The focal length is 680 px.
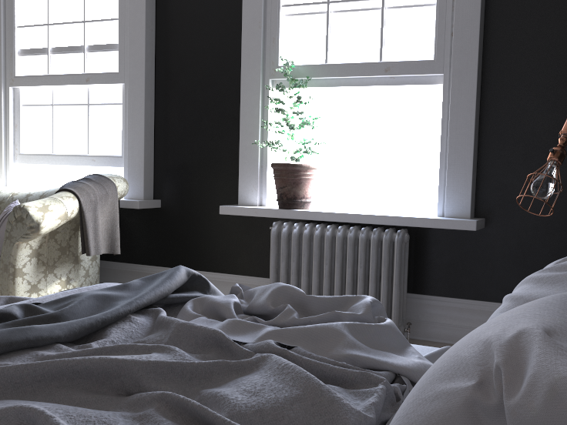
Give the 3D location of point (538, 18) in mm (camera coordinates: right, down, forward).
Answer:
(1698, -1293, 4499)

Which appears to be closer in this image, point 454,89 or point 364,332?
point 364,332

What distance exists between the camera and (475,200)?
15.6 ft

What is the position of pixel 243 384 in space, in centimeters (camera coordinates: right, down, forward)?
(-9, 41, 161)

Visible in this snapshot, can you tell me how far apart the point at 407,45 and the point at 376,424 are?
12.1ft

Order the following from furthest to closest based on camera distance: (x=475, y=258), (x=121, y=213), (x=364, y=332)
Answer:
(x=121, y=213)
(x=475, y=258)
(x=364, y=332)

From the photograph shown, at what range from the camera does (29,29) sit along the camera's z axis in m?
6.45

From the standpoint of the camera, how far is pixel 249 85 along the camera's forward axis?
536 cm

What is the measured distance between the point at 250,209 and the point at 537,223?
6.83ft

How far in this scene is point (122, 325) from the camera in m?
2.24

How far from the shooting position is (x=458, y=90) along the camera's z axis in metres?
4.62

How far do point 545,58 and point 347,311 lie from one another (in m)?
3.04

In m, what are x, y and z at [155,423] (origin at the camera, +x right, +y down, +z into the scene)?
(-0.27, 0.44, 1.43)

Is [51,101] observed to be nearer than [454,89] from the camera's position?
No

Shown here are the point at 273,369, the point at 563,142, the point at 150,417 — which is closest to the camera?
the point at 150,417

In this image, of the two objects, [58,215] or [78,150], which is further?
[78,150]

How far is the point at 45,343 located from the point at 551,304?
139 cm

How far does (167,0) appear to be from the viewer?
5843 millimetres

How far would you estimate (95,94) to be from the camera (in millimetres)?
6204

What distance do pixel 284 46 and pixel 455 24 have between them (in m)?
1.33

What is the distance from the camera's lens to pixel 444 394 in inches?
42.0

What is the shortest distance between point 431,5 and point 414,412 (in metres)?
4.11

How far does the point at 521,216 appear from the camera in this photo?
181 inches
